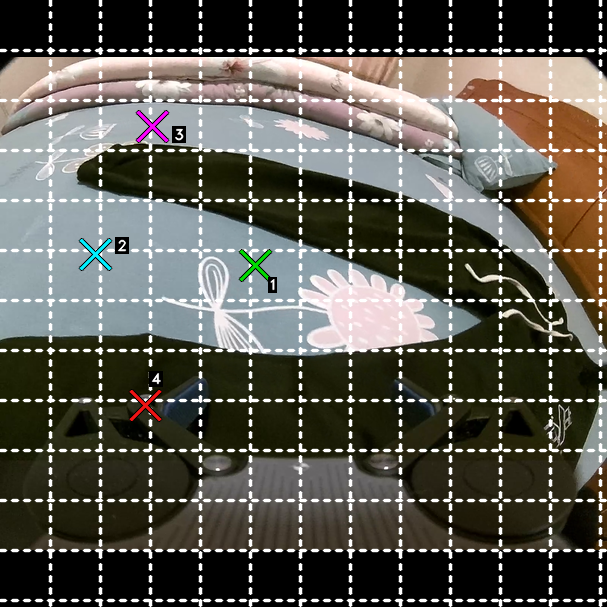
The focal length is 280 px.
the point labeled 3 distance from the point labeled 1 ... 50 centimeters
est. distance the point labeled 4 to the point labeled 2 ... 21 centimeters
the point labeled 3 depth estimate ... 46 centimeters
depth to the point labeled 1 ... 26 centimeters
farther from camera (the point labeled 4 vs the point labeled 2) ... the point labeled 2
